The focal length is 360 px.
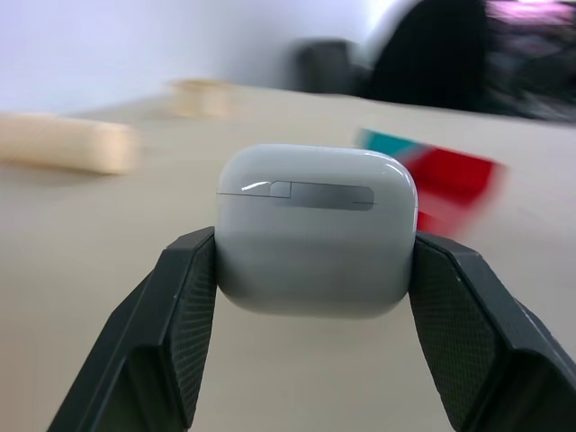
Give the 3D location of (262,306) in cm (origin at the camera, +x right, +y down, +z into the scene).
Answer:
(-0.6, 2.3, 9.2)

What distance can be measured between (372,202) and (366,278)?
19mm

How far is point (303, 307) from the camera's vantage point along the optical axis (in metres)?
0.091

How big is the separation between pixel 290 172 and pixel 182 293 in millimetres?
38

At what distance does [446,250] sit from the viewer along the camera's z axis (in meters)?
0.079

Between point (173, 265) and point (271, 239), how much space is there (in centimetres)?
2.5

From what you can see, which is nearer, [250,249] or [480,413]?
[480,413]

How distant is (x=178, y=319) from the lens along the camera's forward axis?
0.063 m

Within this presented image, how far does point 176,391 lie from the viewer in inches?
2.47

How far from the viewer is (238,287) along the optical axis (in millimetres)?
91

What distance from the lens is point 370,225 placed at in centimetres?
8.7

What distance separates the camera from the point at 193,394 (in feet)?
0.232

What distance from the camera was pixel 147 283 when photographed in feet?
0.224

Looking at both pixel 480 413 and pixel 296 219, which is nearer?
pixel 480 413

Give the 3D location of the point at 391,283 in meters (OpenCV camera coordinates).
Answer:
(0.026, 0.016, 0.088)

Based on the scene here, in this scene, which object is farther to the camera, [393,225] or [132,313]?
[393,225]

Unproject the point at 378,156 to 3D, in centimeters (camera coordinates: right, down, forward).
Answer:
(2.3, -1.5, 8.8)

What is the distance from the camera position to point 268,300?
0.298 ft

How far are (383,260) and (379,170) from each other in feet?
0.073

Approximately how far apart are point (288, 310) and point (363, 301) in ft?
0.063
